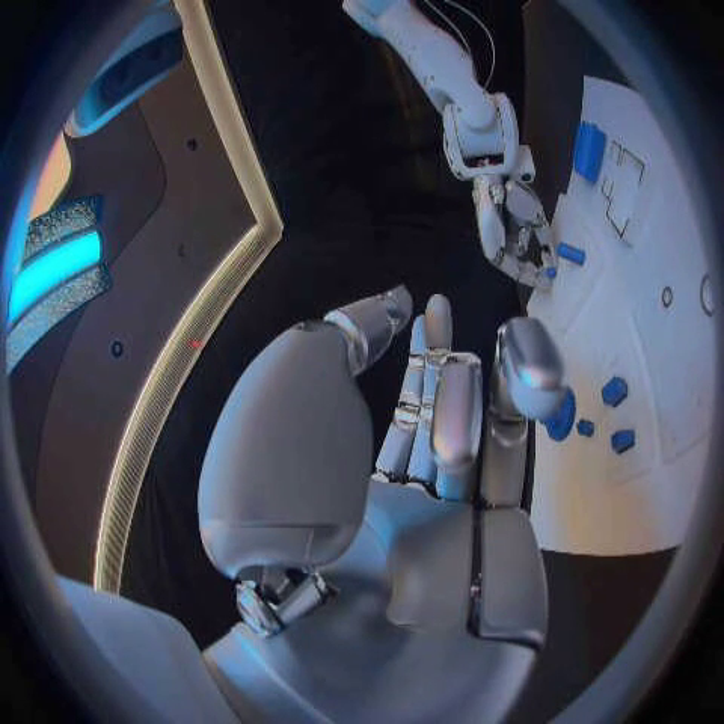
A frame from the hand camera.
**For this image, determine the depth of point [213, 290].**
146.2 cm

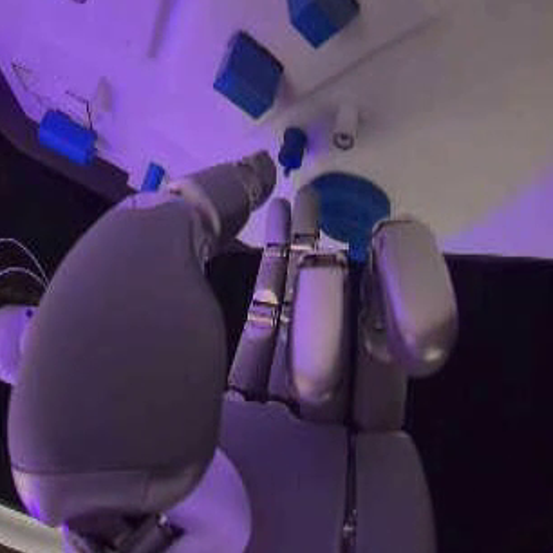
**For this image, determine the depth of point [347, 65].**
7.7 cm

